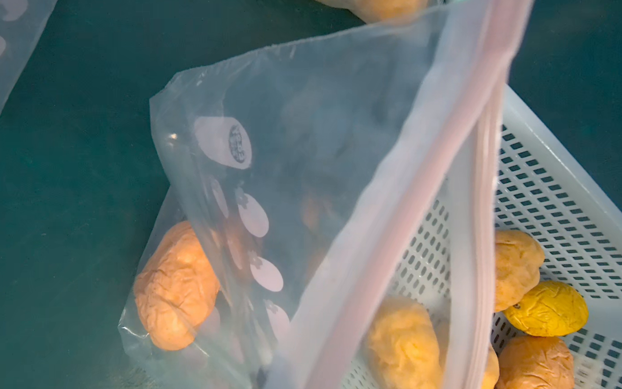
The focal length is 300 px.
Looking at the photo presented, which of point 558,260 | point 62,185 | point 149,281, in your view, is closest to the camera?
point 149,281

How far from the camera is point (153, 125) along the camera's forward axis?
0.25 meters

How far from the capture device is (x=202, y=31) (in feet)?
0.87

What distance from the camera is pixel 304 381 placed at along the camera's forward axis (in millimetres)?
61

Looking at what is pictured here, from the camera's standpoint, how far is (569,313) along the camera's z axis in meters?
0.33

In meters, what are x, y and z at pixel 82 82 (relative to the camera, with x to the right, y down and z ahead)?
(-0.192, -0.088, 0.230)

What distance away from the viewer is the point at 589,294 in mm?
357

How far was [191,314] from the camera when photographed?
19.9 centimetres

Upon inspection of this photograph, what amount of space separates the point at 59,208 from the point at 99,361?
0.12m

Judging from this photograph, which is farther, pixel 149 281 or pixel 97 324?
pixel 97 324

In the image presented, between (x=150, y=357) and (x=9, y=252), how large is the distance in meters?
0.14

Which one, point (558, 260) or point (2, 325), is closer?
point (2, 325)

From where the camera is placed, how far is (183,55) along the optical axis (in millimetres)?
259

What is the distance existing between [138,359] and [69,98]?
215mm

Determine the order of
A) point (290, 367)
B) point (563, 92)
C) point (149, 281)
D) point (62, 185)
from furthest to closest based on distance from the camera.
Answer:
point (563, 92), point (62, 185), point (149, 281), point (290, 367)

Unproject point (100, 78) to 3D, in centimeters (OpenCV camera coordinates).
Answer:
(-17.9, -9.2, 23.5)

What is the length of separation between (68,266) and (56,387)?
0.09 m

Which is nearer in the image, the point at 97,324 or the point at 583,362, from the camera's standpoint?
the point at 97,324

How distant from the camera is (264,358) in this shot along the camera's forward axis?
193mm

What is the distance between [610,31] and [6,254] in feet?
2.35

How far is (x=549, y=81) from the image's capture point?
0.41 metres

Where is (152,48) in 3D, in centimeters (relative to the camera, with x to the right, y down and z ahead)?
(-14.1, -12.0, 24.9)
